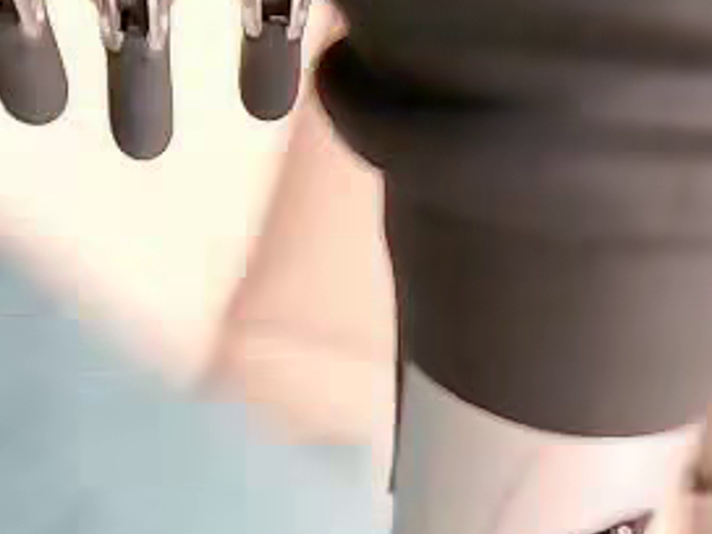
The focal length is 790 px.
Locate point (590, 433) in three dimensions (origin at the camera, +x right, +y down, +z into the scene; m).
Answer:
(0.020, 0.014, 0.071)

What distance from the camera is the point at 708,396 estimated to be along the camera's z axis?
0.234 ft

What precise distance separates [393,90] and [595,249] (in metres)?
0.019

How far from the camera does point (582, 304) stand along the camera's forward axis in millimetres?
62

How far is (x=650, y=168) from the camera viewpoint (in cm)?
5.6

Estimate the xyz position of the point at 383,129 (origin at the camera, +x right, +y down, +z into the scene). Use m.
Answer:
(0.002, -0.011, 0.061)

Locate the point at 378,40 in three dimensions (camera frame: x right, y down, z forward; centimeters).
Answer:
(0.1, -1.7, 5.9)

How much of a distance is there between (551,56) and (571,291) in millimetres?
18

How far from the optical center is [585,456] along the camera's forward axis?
7.3cm

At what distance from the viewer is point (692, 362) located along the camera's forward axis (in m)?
0.066

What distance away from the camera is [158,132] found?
0.164 m

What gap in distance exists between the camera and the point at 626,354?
0.064 m

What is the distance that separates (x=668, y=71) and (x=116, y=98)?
129mm

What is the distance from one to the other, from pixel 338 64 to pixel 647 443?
0.043 meters

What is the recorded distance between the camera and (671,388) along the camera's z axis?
67 millimetres

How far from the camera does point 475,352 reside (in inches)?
2.65

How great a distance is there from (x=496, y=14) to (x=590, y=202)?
14mm
